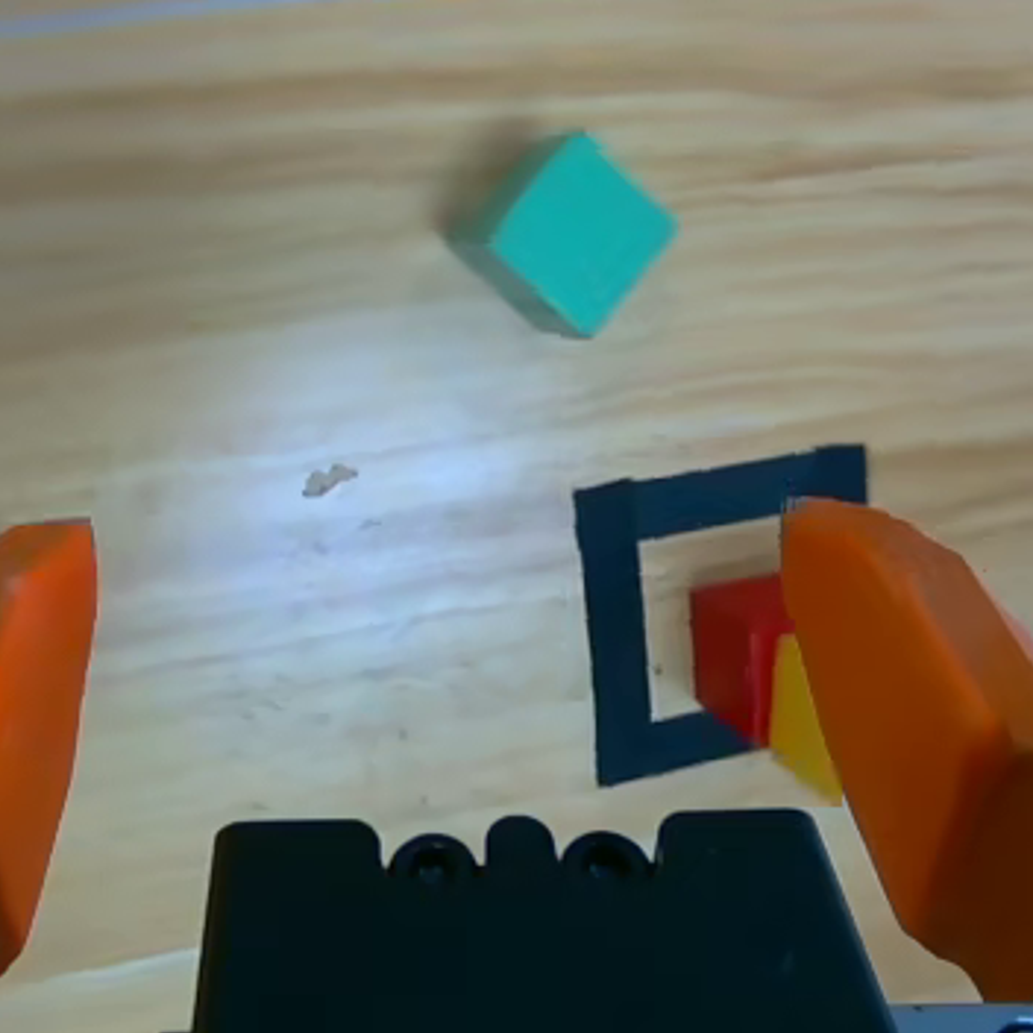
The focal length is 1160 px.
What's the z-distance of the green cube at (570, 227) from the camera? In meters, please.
0.31 m

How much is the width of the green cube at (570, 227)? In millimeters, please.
44 mm

